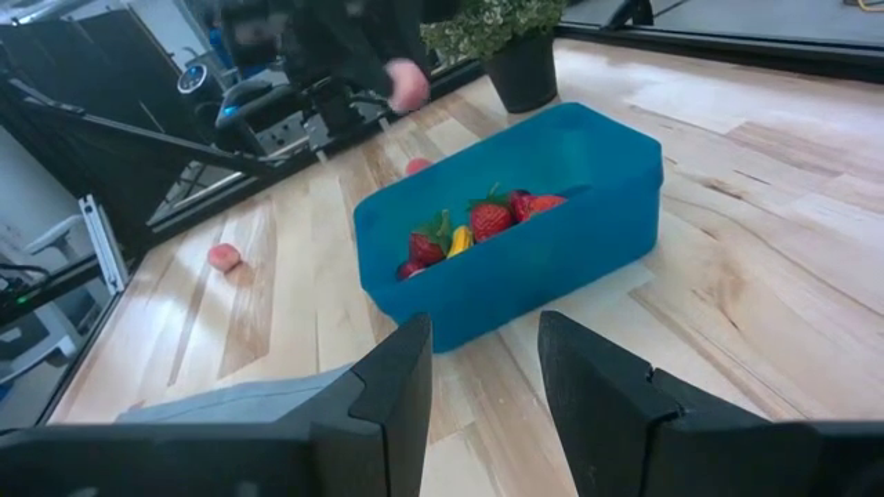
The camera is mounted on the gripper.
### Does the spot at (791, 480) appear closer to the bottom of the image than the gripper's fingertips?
Yes.

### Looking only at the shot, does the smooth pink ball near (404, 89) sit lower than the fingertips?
No.

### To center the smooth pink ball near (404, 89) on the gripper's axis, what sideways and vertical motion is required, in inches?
Shift 1.4 inches to the left and 2.1 inches up.

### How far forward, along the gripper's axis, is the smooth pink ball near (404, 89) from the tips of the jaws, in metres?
About 0.205 metres, forward only.

